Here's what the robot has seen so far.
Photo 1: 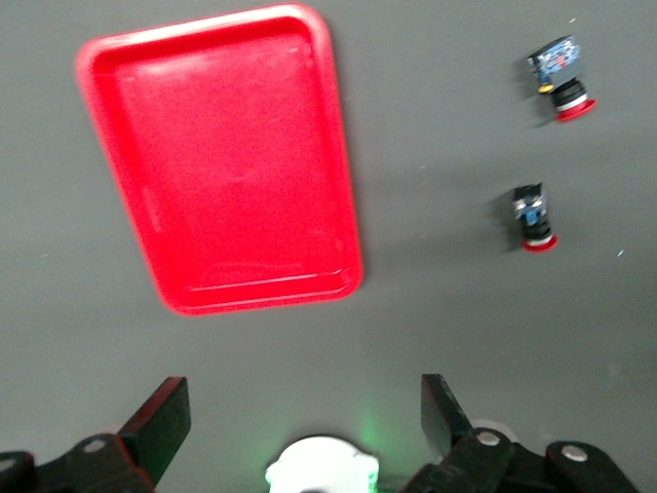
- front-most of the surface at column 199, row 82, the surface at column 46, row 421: surface at column 199, row 82
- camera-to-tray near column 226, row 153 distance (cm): 47
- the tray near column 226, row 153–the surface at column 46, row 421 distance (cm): 56
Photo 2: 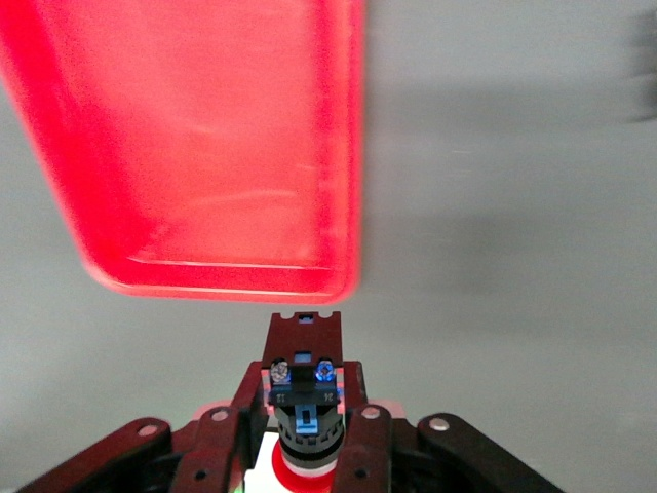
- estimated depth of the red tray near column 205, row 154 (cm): 34
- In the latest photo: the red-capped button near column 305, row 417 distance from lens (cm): 13
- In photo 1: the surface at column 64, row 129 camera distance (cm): 46
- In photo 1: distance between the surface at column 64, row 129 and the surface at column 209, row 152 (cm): 17
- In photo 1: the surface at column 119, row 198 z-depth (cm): 50
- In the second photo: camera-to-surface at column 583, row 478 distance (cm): 56
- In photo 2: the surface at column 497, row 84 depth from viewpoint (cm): 29
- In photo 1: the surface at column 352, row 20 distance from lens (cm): 41
